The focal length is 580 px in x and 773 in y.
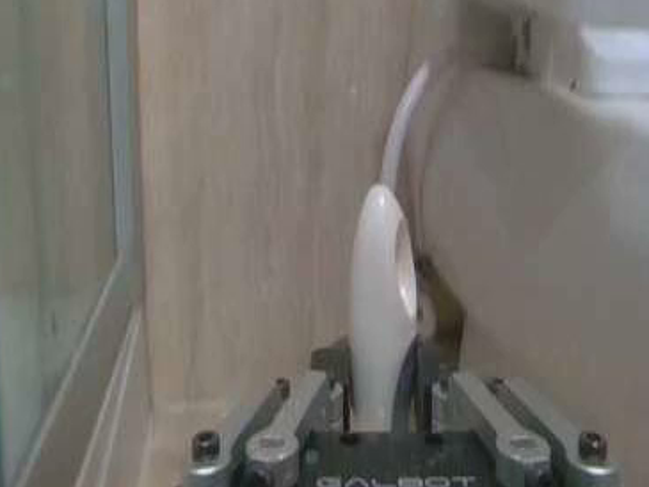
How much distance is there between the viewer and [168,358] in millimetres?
818

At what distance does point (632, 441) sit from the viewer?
0.394 metres

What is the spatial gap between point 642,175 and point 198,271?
1.907ft

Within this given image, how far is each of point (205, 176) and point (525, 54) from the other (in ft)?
1.435

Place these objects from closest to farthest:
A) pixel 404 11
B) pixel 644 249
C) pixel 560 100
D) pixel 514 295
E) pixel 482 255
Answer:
pixel 644 249, pixel 560 100, pixel 514 295, pixel 482 255, pixel 404 11

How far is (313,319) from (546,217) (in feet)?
1.456

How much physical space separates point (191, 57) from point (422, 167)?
1.042ft

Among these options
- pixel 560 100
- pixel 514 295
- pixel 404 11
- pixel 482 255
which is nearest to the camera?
pixel 560 100

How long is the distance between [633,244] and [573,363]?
9.5 centimetres

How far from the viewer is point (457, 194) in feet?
1.946

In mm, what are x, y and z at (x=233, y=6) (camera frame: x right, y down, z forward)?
(-118, -232, 739)

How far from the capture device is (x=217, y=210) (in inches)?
30.97

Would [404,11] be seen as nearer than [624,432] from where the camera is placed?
No

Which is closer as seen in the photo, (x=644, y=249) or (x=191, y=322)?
(x=644, y=249)

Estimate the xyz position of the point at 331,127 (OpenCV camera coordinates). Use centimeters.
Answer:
(0.9, -12.2, 78.7)

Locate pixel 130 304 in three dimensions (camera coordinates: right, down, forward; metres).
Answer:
(-0.260, 0.059, 0.797)

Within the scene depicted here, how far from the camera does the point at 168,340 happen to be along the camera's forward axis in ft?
2.667

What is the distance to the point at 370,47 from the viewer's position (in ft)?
2.533

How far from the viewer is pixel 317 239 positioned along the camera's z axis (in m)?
0.816

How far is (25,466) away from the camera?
1.559ft

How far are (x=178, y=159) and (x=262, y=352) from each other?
0.771 ft

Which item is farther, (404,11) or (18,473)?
(404,11)

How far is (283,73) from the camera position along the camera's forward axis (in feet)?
2.506
